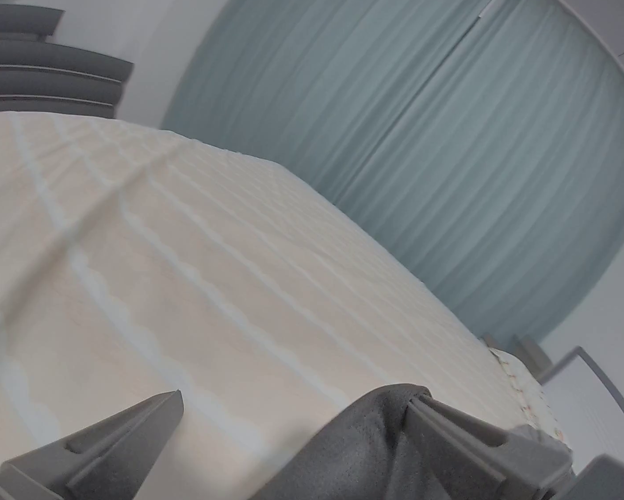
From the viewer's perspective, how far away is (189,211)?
261 mm

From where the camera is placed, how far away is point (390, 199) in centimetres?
129.3

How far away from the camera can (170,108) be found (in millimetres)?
1587

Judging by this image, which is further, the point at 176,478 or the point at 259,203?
the point at 259,203

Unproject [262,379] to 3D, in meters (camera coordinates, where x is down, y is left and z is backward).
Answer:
(0.092, 0.034, -0.145)

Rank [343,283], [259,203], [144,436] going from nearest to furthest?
[144,436] < [343,283] < [259,203]

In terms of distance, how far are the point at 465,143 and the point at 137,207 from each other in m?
1.49

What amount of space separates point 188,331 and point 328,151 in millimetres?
1367

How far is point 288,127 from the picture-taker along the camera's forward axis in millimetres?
1365

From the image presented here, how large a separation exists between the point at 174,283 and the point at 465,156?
1475 mm

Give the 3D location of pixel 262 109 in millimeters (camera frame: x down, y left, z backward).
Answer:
(-929, 300, -1382)

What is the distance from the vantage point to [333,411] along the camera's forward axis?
0.16m

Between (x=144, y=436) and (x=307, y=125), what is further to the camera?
(x=307, y=125)

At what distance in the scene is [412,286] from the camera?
79.2 centimetres

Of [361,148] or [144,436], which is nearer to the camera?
[144,436]

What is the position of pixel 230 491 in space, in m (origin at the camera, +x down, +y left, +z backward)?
(0.121, 0.039, -0.072)

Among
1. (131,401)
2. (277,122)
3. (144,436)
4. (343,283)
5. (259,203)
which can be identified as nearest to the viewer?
(144,436)

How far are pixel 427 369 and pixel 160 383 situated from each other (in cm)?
38.8

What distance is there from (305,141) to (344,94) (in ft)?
1.18

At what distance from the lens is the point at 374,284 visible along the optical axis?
19.60 inches

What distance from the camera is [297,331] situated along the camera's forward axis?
8.36 inches

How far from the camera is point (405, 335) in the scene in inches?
15.03

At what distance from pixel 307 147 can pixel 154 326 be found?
141.1 cm
